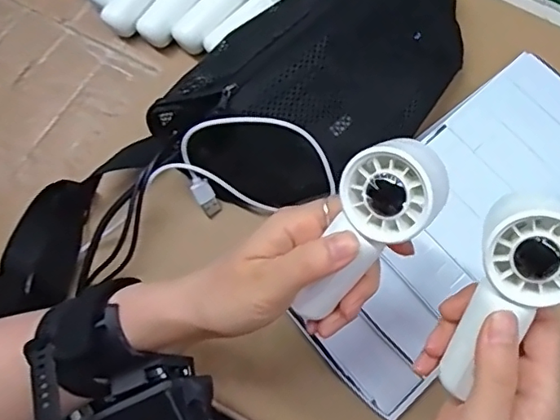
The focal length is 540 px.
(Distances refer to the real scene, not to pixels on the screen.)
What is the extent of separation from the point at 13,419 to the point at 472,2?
17.85 inches

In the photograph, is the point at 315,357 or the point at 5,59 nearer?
the point at 315,357

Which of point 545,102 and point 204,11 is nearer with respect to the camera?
point 545,102

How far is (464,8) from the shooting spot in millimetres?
447

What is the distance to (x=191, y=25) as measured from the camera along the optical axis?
1.530 ft

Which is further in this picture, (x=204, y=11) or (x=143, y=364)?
(x=204, y=11)

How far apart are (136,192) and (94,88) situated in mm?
124

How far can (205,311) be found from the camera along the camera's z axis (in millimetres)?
295

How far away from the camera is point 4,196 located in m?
0.47

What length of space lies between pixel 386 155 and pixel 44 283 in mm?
307

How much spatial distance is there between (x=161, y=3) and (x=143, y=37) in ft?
0.11

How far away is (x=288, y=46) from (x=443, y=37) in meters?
0.15

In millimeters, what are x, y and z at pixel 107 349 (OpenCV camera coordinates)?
(-89, 74, 327)

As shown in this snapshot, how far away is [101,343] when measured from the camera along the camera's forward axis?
0.33m

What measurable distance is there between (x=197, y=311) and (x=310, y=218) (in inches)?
2.92

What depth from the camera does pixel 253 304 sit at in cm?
28.1

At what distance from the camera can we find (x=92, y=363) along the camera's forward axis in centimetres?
33.5

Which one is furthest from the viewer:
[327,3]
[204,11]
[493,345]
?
[204,11]

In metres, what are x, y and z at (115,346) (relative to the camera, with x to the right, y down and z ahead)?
(-0.085, 0.072, 0.327)

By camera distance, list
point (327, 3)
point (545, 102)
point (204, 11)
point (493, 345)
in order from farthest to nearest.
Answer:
1. point (204, 11)
2. point (545, 102)
3. point (327, 3)
4. point (493, 345)

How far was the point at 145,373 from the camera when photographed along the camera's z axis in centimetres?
34.0

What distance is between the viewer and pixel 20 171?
0.48 m

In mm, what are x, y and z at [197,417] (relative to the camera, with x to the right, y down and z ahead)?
(-41, 113, 325)
